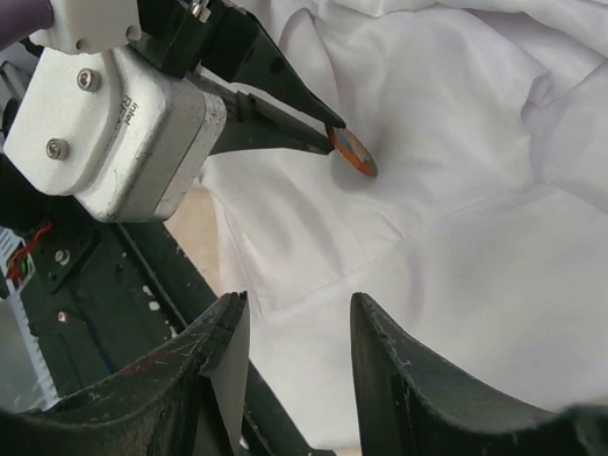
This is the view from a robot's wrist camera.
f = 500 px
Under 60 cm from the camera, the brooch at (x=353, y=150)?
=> yes
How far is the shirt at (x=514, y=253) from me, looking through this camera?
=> The depth of the shirt at (x=514, y=253) is 24.9 cm.
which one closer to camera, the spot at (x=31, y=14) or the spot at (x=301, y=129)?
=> Depth-wise, of the spot at (x=31, y=14) and the spot at (x=301, y=129), the nearer is the spot at (x=31, y=14).
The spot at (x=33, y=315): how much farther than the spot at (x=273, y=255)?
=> The additional distance from the camera to the spot at (x=33, y=315), beyond the spot at (x=273, y=255), is 11.6 cm.
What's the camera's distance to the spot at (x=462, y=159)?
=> From the viewpoint of this photo, the spot at (x=462, y=159) is 27.8 cm away.
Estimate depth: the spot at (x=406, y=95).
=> By my estimate, the spot at (x=406, y=95) is 29.4 cm from the camera.
